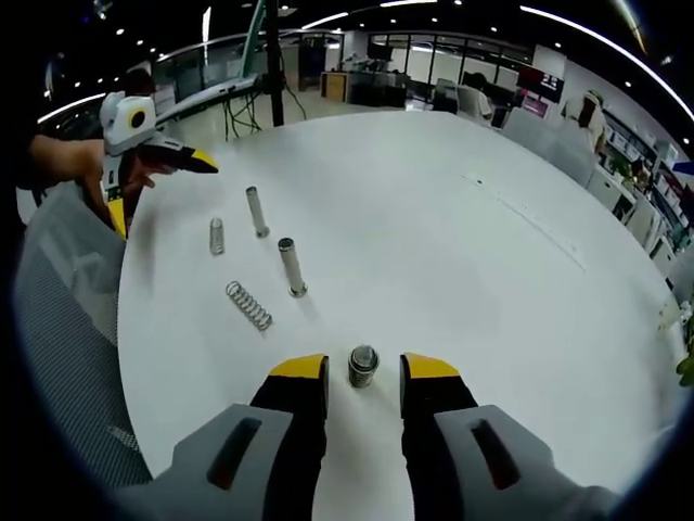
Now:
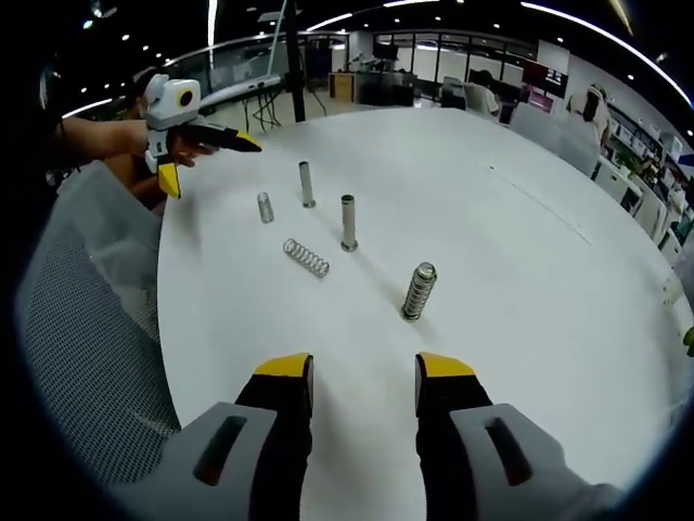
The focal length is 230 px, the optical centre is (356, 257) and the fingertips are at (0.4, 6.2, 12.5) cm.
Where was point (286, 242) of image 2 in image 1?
[230, 284]
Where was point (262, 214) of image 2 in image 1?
[212, 244]
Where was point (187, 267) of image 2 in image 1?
[141, 301]
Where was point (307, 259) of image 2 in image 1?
[249, 308]
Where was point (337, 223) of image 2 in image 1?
[281, 267]
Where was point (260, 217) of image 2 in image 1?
[210, 248]
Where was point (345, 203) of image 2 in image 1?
[283, 250]
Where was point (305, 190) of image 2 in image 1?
[255, 218]
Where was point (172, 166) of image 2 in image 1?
[120, 202]
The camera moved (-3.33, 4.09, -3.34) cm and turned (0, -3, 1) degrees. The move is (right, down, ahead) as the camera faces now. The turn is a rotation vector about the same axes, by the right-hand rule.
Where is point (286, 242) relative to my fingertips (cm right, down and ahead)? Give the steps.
Match in image 1: (230, 284)
Lens distortion: too large to triangulate
Estimated depth: about 22.5 cm
Right of the camera: about -7.1 cm
Down from the camera: about -1.5 cm
Offset = (right, down, depth) - fingertips = (-7.1, -1.5, 22.5) - (0.4, 6.2, 12.5) = (-7.5, -7.7, 10.0) cm
Is that point where the fingertips would close? no
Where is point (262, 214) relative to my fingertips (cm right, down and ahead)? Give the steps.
Match in image 1: (212, 244)
Lens distortion: too large to triangulate
Estimated depth: about 26.1 cm
Right of the camera: about -11.4 cm
Down from the camera: about -5.2 cm
Offset = (right, down, depth) - fingertips = (-11.4, -5.2, 26.1) - (0.4, 6.2, 12.5) = (-11.8, -11.4, 13.6) cm
Is that point where the fingertips would close? no
